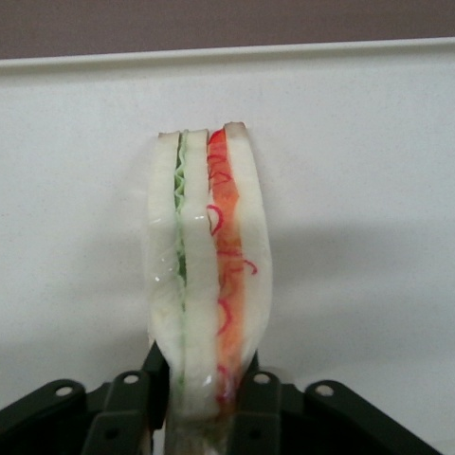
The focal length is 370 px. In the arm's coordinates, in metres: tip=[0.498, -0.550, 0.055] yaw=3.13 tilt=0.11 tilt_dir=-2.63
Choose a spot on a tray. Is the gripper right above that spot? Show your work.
Tray: at (389, 141)
Where the gripper would land: (209, 350)
Error right in the picture ~ 0.105 m
Error up in the picture ~ 0.097 m
Picture right, in the arm's axes = (cos(yaw), sin(yaw)) = (cos(3.13), sin(3.13)) = (-1.000, 0.012)
Picture up, in the arm's axes = (-sin(yaw), cos(yaw)) = (-0.012, -1.000)
Move = error right * picture right + error up * picture up = 0.105 * (-1.000, 0.012) + 0.097 * (-0.012, -1.000) = (-0.106, -0.096) m
Target = tip + move = (0.498, -0.550) + (-0.106, -0.096) = (0.392, -0.646) m
Length of the move = sqrt((-0.106)**2 + (-0.096)**2) = 0.143 m
Lined up (within 0.02 m)? 0.143 >= 0.02, so no
